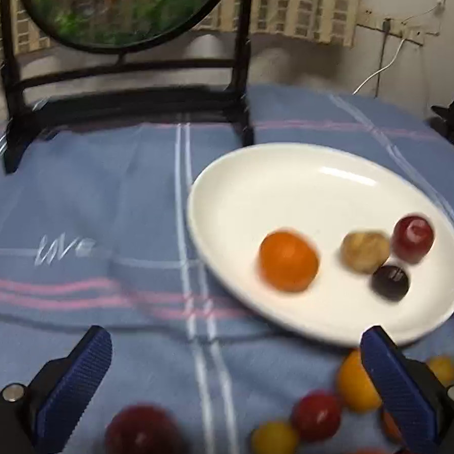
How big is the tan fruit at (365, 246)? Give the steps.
Real size: about 3.4 cm
Edges: (365, 230), (365, 275)
Size in pixels = 275 - 230 = 45 px
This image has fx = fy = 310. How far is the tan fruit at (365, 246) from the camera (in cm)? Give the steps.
Distance from the camera = focal length * real size / size in pixels = 310 * 3.4 / 45 = 23.4 cm
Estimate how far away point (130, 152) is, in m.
0.37
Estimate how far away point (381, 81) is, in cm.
104.7
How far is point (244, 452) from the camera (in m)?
0.15
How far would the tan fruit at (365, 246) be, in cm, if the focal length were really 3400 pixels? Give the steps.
Distance from the camera = focal length * real size / size in pixels = 3400 * 3.4 / 45 = 256.9 cm
